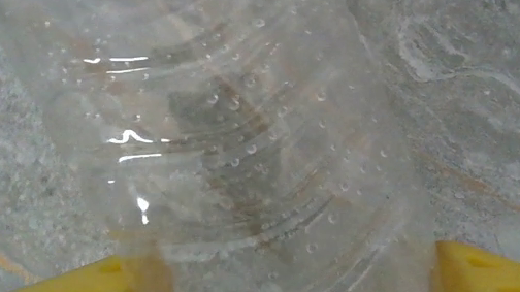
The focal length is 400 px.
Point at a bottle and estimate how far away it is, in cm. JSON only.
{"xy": [176, 29], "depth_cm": 11.6}
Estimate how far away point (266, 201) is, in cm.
11.5
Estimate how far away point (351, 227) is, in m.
0.12
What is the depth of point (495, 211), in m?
0.14
